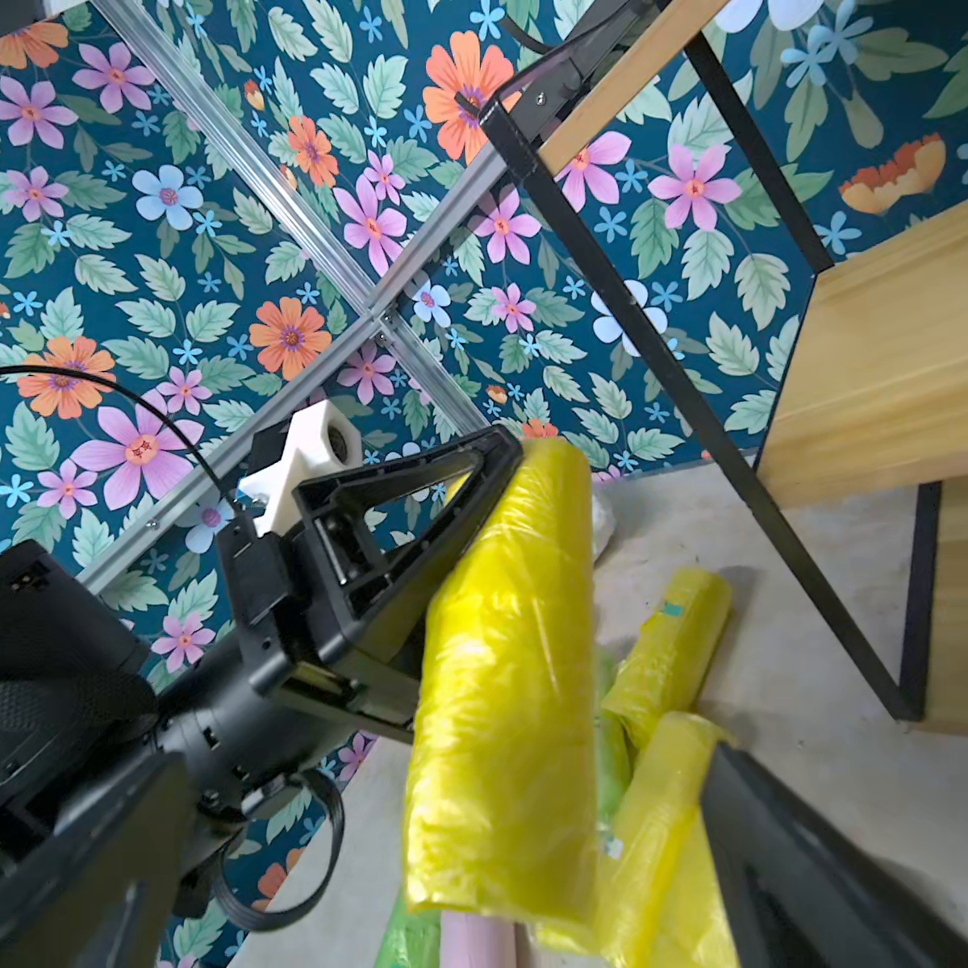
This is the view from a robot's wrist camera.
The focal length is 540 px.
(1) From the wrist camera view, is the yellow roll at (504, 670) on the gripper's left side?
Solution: No
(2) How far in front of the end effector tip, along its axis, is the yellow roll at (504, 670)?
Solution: 3.3 cm along the approach axis.
